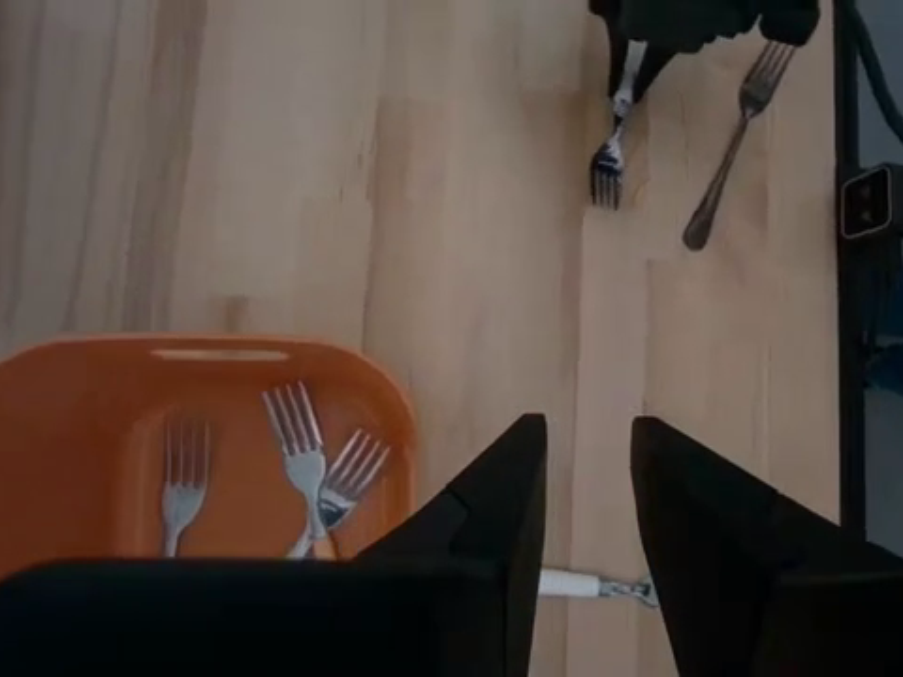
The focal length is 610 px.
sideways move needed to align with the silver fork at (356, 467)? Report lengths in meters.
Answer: From here, 0.124 meters to the left.
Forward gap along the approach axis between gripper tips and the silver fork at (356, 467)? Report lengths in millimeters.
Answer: Roughly 225 millimeters.
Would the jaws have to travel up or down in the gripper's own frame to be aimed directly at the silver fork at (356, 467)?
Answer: The gripper should go down.
